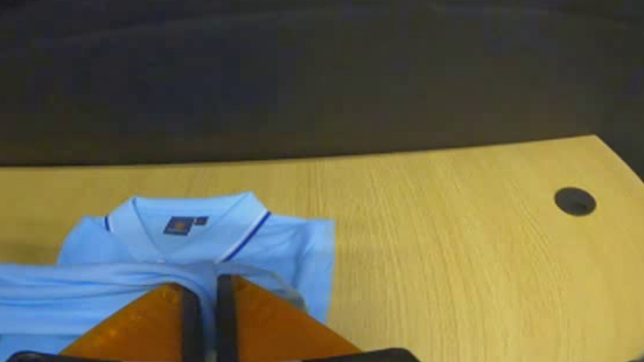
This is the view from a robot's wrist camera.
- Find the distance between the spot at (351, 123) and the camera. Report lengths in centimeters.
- 41.5 cm
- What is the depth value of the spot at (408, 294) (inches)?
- 11.6 in
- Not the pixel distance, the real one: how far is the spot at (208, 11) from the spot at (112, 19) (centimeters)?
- 9.3 cm
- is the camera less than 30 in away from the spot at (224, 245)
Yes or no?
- Yes
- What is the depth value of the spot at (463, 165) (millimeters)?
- 452 mm
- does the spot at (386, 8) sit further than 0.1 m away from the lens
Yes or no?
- Yes
